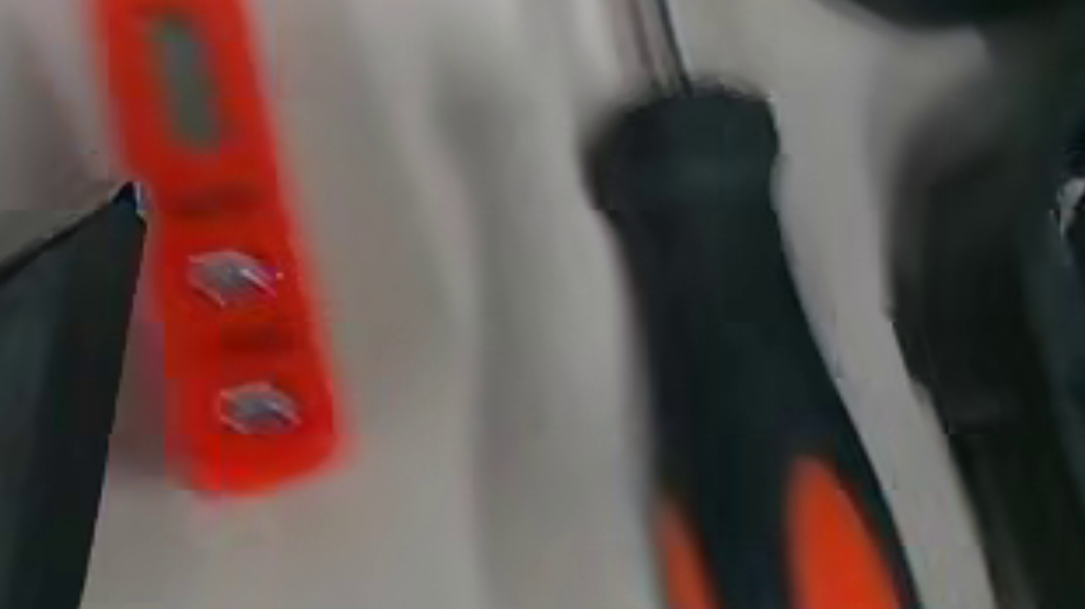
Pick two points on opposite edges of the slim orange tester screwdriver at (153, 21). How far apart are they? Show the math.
Actual span ≈ 1.6 cm
Edges: (101, 31), (245, 6)
Span in the image = √((245 - 101)² + (31 - 6)²) = 146 px
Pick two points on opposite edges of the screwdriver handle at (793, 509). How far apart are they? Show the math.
Actual span ≈ 2.3 cm
Edges: (658, 550), (876, 485)
Span in the image = √((876 - 658)² + (550 - 485)²) = 227 px
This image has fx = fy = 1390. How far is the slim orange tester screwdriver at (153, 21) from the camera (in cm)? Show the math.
Distance = focal length · actual span / span in the image = 1390 · 1.6 / 146 = 15.2 cm
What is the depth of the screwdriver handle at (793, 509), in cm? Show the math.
Distance = focal length · actual span / span in the image = 1390 · 2.3 / 227 = 14.1 cm
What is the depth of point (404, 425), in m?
0.15
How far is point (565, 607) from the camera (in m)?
0.15
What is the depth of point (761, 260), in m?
0.15
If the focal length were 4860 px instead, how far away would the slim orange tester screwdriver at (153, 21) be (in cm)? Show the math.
Distance = focal length · actual span / span in the image = 4860 · 1.6 / 146 = 53.3 cm
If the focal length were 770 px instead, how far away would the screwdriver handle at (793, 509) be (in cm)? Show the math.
Distance = focal length · actual span / span in the image = 770 · 2.3 / 227 = 7.8 cm
